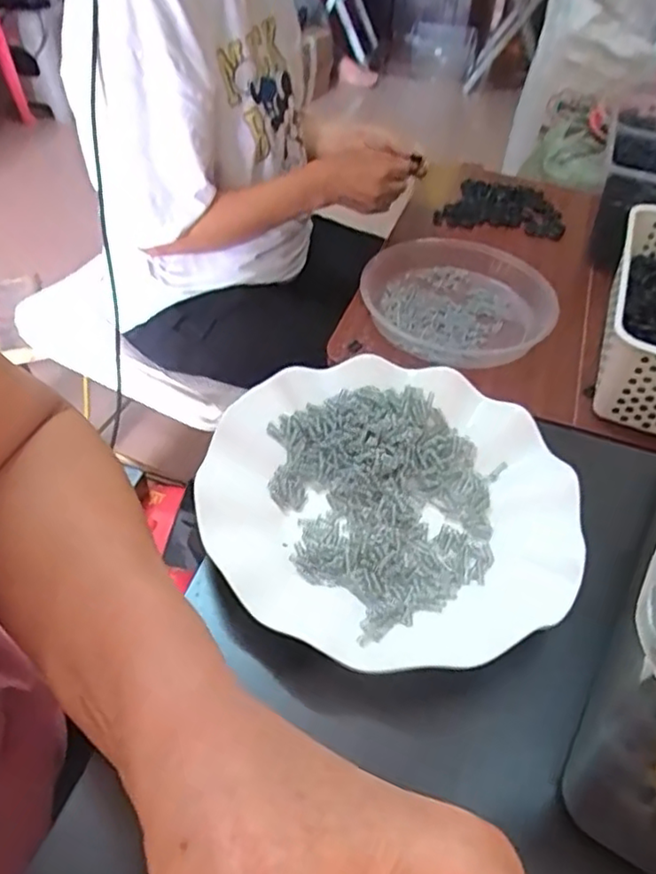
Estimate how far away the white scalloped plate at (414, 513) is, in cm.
33.0
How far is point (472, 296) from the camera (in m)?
0.801
